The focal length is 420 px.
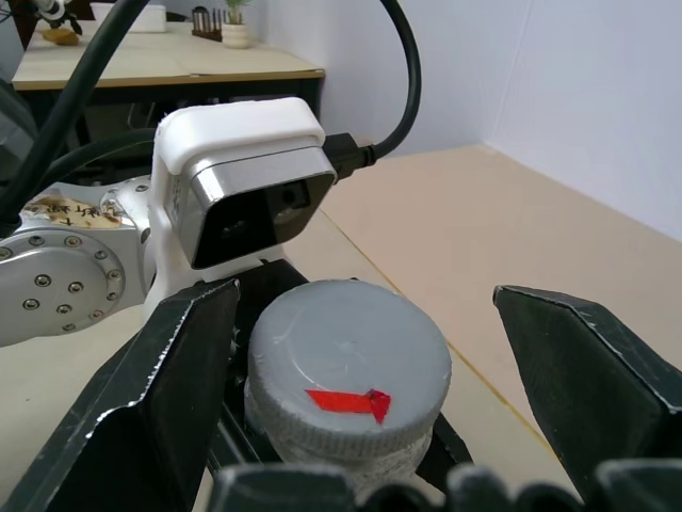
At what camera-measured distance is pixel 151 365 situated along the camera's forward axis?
2.42 inches

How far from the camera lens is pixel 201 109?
0.11 metres

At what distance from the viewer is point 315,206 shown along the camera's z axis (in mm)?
130

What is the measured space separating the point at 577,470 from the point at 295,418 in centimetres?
5.1

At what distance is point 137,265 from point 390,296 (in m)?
0.12

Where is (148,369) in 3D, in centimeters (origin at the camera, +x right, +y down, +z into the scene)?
(-2.7, 1.7, 6.1)

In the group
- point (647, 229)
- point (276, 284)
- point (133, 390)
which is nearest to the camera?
point (133, 390)

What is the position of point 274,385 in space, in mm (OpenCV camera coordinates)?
(-13, 27, 87)

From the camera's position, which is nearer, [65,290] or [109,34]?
[109,34]

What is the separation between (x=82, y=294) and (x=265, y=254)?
0.08 m

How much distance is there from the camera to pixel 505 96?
710 mm

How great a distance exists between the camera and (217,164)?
0.11 m

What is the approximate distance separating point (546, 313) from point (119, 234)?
155 mm

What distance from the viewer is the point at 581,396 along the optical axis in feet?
0.23

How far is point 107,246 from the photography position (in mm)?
167

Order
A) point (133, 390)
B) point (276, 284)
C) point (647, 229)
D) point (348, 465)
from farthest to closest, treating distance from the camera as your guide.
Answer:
point (647, 229)
point (276, 284)
point (348, 465)
point (133, 390)

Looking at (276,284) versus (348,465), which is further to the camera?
(276,284)

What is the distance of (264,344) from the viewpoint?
0.313ft

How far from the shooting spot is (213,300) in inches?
3.15

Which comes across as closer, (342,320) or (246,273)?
(342,320)

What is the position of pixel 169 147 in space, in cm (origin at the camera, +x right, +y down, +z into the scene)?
(-4.2, -2.7, 10.4)

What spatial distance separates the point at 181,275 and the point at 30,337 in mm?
80

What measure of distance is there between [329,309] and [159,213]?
0.216 feet
